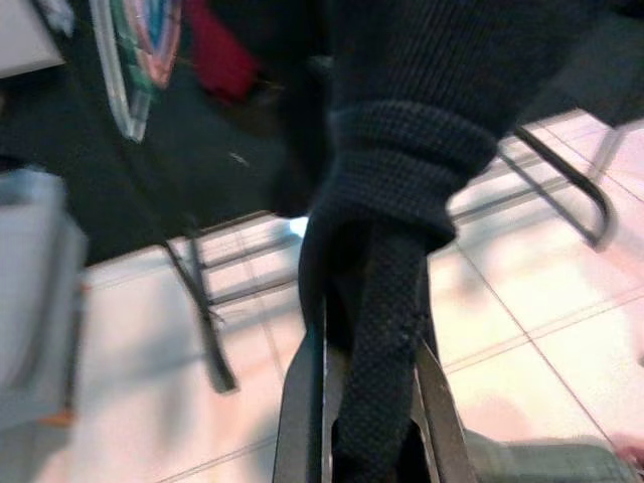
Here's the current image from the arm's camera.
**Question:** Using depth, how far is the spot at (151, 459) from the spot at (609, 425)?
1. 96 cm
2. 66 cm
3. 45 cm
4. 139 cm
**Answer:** 1

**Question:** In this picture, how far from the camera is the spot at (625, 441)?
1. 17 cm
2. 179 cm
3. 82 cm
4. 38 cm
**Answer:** 3

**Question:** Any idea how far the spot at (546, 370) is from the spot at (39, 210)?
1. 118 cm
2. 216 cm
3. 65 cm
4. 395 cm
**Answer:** 1

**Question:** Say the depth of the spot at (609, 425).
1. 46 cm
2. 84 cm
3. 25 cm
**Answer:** 2

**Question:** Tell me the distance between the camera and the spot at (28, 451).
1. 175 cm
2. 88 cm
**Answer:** 2

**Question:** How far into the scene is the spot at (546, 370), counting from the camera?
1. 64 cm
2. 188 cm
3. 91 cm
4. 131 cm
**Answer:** 3

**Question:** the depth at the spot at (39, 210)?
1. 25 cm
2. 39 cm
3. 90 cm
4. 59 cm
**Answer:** 3

